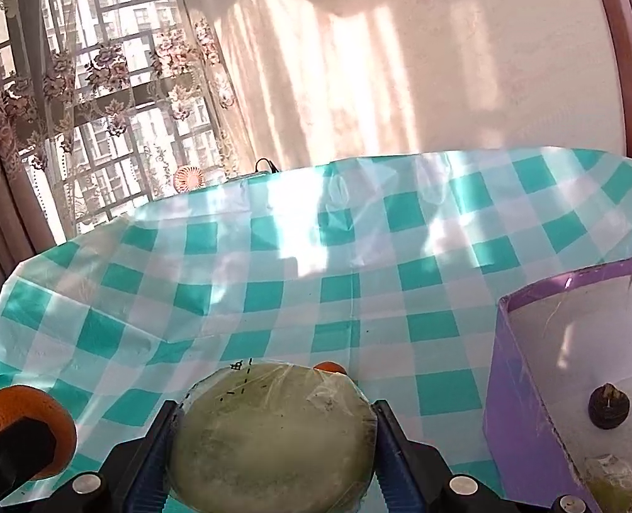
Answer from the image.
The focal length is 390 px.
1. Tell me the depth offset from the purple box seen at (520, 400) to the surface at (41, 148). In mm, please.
755
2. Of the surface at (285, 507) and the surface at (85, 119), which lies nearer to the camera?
surface at (285, 507)
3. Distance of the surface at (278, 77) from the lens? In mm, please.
1039
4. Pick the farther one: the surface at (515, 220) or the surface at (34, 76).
surface at (34, 76)
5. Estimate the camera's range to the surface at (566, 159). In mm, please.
505
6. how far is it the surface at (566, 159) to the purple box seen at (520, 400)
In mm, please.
491
